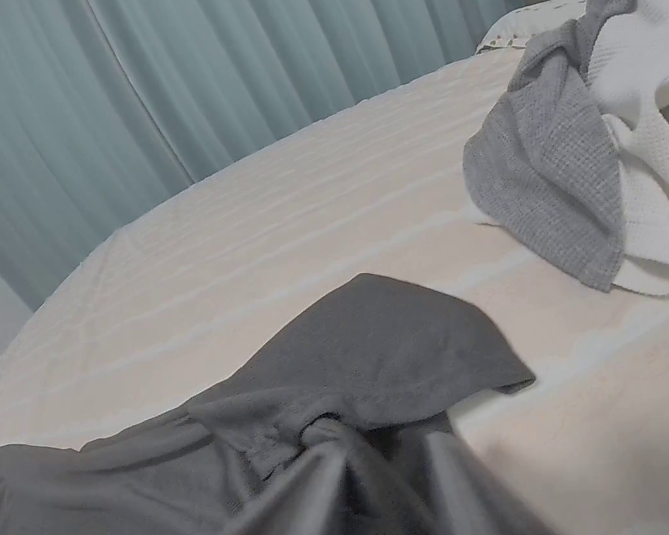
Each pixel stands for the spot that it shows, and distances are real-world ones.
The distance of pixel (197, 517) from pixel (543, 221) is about 23.2 centimetres.
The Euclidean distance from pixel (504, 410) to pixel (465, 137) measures 32.9 centimetres.
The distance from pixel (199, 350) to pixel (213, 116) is 131.9 centimetres.
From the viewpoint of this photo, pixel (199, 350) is 26.1 centimetres away.
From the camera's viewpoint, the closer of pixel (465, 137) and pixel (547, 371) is pixel (547, 371).
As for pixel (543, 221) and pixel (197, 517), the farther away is pixel (543, 221).
